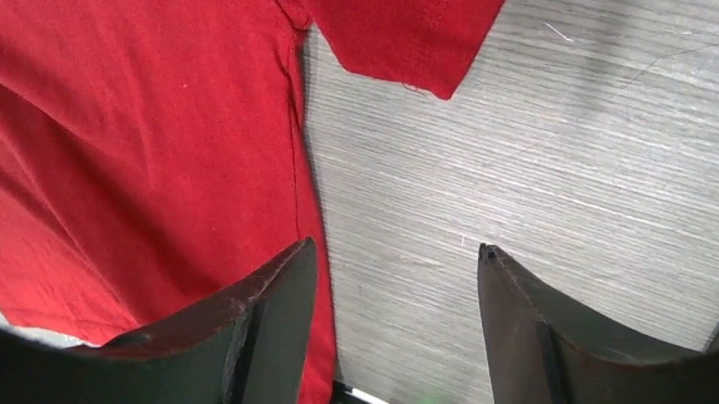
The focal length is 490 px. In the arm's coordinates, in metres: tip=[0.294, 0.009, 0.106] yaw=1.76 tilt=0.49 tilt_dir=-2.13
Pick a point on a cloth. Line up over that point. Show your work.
Cloth: at (157, 11)
Going straight down, the gripper lands at: (472, 133)
Offset right in the image ≈ -0.167 m
Offset up in the image ≈ 0.042 m
Image right, in the arm's axes = (cos(yaw), sin(yaw)) = (cos(1.76), sin(1.76)) = (-0.188, 0.982)
Image up, in the arm's axes = (-sin(yaw), cos(yaw)) = (-0.982, -0.188)
Move = offset right · image right + offset up · image up = -0.167 · (-0.188, 0.982) + 0.042 · (-0.982, -0.188) = (-0.010, -0.172) m
Target = tip + move = (0.294, 0.009) + (-0.010, -0.172) = (0.284, -0.163) m
Distance to move = √((-0.010)² + (-0.172)²) = 0.172 m
Lined up before moving (within 0.02 m)? 0.172 ≥ 0.02, so no
